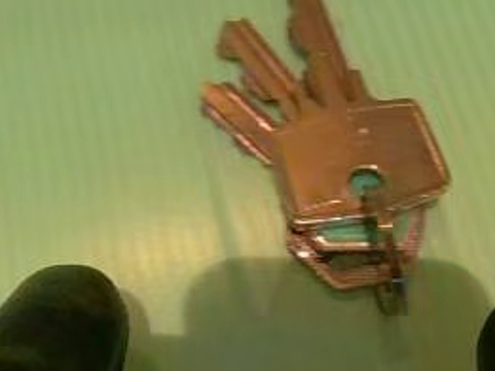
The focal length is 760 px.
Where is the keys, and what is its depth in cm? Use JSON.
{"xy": [325, 152], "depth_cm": 12.8}
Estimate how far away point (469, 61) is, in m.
0.140
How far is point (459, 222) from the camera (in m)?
0.132
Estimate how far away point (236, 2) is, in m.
0.145
